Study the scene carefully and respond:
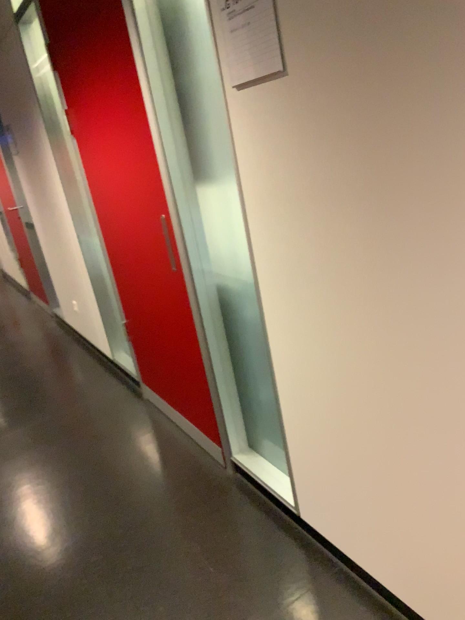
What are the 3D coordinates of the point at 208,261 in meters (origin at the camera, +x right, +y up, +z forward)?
(-0.09, 0.16, 1.97)

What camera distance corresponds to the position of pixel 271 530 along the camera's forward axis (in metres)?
1.89

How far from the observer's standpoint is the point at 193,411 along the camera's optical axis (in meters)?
2.41

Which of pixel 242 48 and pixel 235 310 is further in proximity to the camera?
pixel 235 310

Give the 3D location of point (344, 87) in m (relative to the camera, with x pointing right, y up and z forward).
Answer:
(0.22, 0.43, 1.02)

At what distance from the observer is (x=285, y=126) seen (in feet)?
3.94

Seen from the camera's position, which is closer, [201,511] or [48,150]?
[201,511]

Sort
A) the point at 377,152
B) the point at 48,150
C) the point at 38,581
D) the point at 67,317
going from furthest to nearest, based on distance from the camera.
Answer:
1. the point at 67,317
2. the point at 48,150
3. the point at 38,581
4. the point at 377,152

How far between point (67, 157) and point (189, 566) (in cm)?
224

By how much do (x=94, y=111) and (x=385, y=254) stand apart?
64.7 inches

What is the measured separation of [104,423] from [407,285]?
2216mm

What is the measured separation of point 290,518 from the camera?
1.90 meters

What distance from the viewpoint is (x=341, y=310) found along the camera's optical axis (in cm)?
125

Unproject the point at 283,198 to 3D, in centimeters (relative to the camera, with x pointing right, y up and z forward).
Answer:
(13, 26, 130)

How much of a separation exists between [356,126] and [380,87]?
0.09m

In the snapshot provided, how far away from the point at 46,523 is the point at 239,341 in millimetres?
1133

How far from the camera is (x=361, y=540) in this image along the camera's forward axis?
152cm

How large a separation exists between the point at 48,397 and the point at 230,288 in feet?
6.44

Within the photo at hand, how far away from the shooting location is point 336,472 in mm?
1510

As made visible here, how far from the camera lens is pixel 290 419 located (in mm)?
1630

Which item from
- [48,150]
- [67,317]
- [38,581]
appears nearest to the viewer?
[38,581]

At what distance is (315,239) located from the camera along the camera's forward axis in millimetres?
1248

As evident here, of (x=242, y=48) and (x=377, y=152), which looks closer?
(x=377, y=152)
